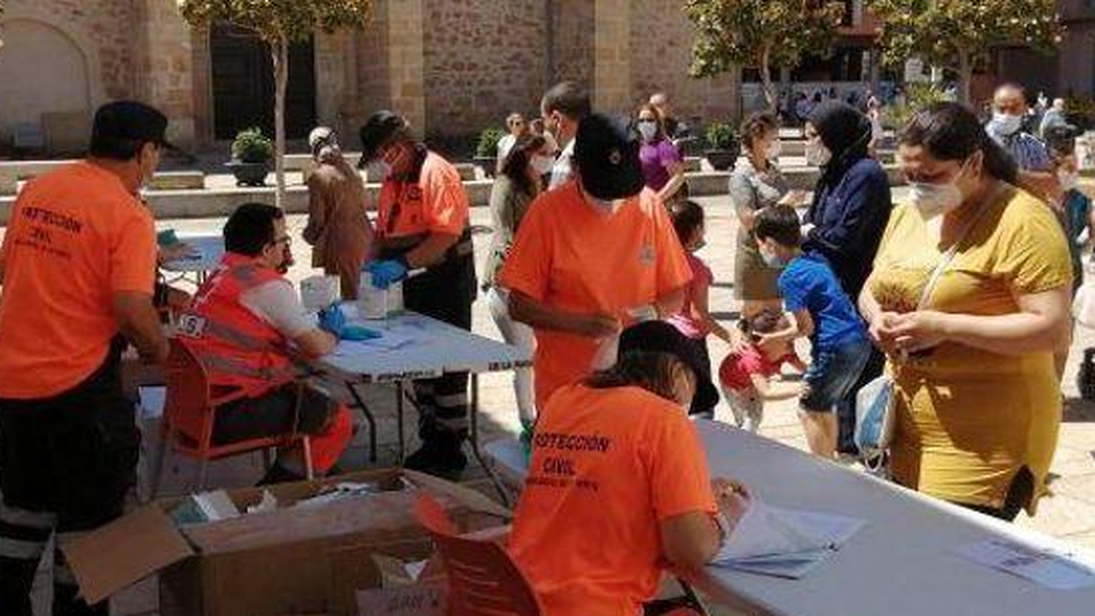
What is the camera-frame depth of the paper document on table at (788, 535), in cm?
310.4
